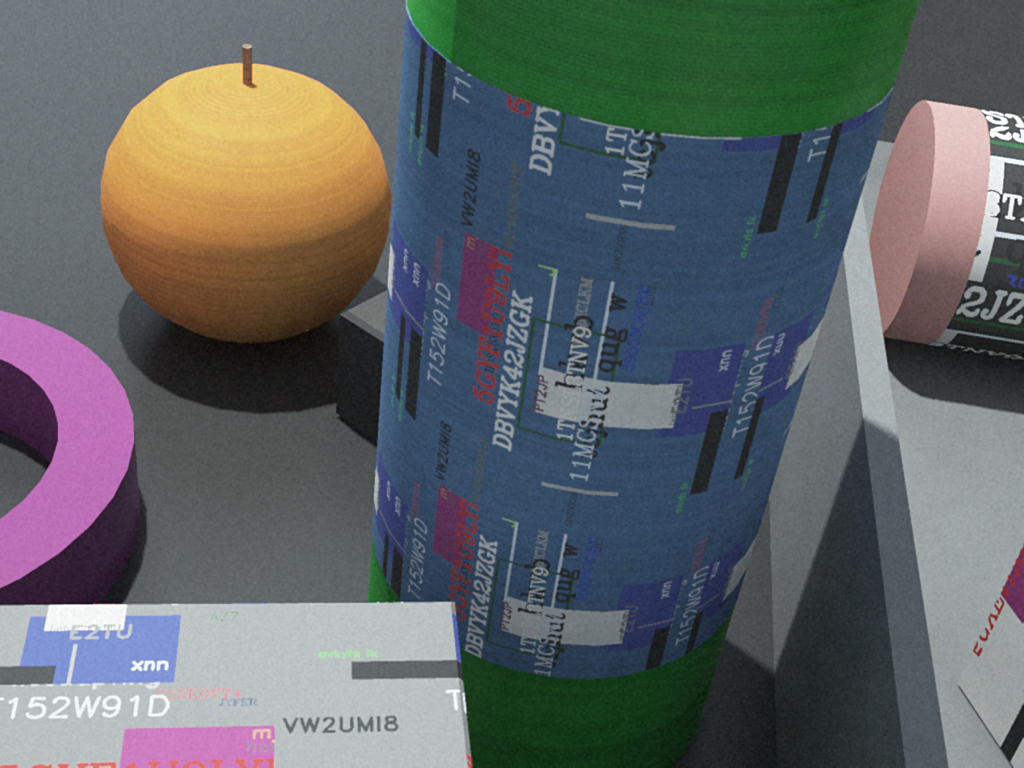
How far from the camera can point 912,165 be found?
39.3 cm

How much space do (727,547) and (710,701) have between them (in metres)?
0.070

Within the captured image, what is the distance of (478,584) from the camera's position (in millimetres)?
238

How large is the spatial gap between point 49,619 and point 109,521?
8.7 centimetres

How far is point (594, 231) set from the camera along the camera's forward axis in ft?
0.624

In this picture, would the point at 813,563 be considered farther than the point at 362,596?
No

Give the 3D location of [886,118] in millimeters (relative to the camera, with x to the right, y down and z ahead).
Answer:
(142, -101, 515)

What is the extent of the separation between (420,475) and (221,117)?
0.471 ft

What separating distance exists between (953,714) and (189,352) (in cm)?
21.7

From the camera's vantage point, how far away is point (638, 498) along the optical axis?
0.724 ft

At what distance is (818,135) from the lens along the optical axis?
18.7 centimetres

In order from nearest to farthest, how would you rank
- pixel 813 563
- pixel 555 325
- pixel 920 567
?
pixel 555 325 < pixel 813 563 < pixel 920 567

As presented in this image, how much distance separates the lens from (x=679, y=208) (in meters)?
0.187

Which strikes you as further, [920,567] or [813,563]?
[920,567]

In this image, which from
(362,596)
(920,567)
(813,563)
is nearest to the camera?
(813,563)

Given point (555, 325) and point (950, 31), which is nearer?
point (555, 325)

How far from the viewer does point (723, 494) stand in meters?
0.228

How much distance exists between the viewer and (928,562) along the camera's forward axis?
1.104 feet

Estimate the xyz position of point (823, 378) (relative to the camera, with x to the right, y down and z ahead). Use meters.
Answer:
(0.070, -0.001, 0.307)

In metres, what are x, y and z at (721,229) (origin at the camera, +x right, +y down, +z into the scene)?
(0.029, -0.022, 0.190)

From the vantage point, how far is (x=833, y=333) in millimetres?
304

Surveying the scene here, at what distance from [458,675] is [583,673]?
0.043 meters

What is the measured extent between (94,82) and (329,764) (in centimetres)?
36.4
